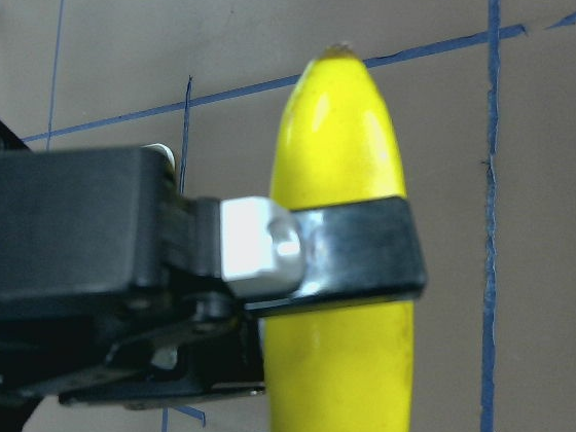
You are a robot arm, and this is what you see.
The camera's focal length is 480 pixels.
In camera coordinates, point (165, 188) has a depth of 0.09 m.
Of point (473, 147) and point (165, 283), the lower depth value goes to point (165, 283).
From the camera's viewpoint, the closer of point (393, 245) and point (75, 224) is point (75, 224).
